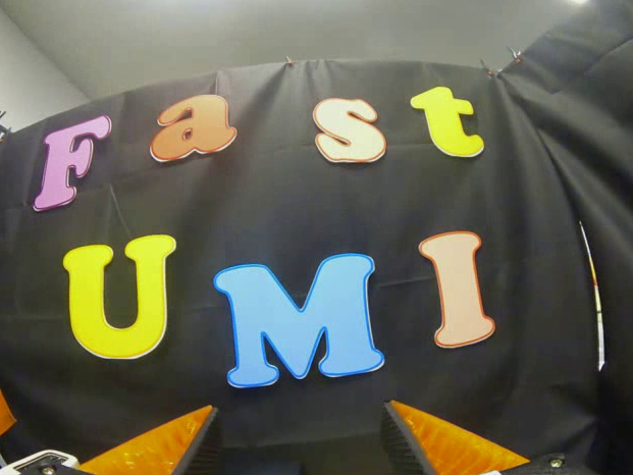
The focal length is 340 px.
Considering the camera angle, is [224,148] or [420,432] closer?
[420,432]

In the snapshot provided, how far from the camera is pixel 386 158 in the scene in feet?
2.663

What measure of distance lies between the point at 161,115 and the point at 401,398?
1046 mm

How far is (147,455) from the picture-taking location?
0.263 ft

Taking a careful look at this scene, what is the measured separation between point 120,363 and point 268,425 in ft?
1.246

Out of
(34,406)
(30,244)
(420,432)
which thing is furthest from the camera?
(30,244)

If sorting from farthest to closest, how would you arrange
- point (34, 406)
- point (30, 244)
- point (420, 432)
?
point (30, 244) > point (34, 406) > point (420, 432)

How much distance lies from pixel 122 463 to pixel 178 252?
670mm

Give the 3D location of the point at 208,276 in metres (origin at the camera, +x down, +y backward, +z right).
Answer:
(0.096, -0.687, -0.238)

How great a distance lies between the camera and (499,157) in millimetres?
829

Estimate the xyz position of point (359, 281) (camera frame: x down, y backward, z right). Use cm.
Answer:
(11.0, -71.4, 9.6)

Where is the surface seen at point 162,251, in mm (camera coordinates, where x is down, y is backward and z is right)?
(29, -682, -348)

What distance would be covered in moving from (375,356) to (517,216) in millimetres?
566

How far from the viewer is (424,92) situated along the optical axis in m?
0.897

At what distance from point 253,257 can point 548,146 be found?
36.07 inches

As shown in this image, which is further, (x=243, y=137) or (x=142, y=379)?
(x=243, y=137)

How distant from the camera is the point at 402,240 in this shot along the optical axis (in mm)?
749

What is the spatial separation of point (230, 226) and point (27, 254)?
22.73 inches

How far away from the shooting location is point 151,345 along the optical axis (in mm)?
618

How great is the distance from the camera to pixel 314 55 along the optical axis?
1139 mm

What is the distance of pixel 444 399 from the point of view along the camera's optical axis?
2.098 ft

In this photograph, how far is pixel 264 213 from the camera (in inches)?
29.16

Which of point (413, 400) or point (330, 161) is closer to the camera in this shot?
point (413, 400)
